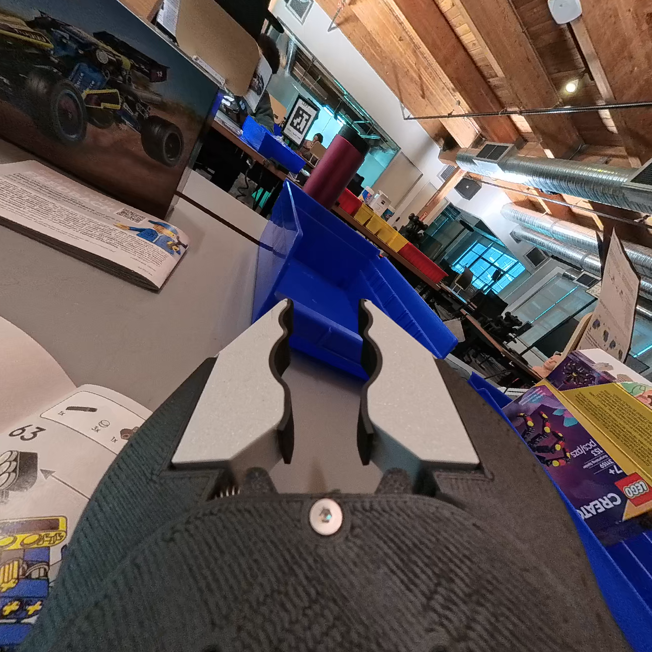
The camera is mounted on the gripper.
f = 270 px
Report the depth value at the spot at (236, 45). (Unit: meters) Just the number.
1.197
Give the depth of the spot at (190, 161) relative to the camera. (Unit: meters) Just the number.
0.271
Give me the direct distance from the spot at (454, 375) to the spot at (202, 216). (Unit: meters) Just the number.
0.397
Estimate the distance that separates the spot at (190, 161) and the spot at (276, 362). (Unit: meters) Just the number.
0.275
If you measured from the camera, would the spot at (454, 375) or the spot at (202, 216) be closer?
spot at (454, 375)
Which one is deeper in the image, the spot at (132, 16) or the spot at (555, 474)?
spot at (555, 474)
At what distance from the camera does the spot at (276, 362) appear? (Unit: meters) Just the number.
0.096
